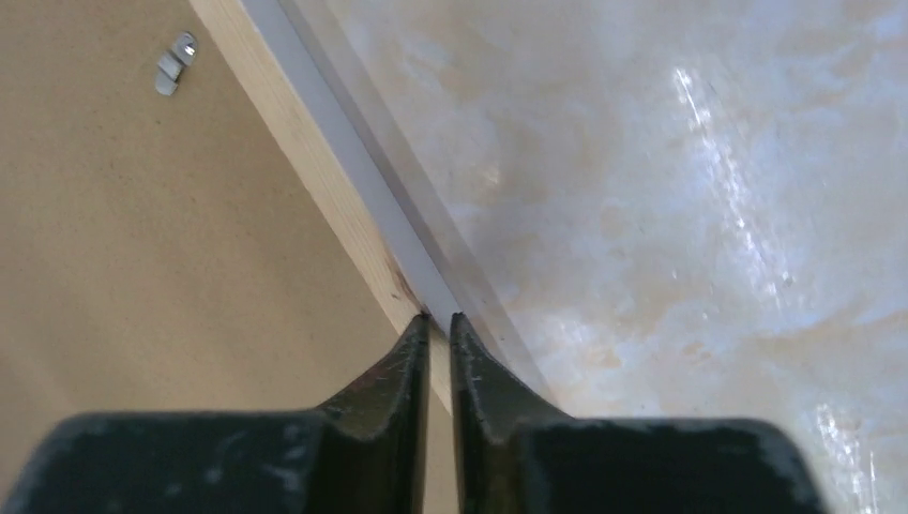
Distance from the claw tips to the wood strip near column 309, row 161 is estimated at 2.7 inches.
With respect to the fingers, the small metal clip near column 171, row 63 is located on the left.
Ignoring sideways offset, the small metal clip near column 171, row 63 is ahead of the fingertips along the gripper's axis by 2.9 inches.
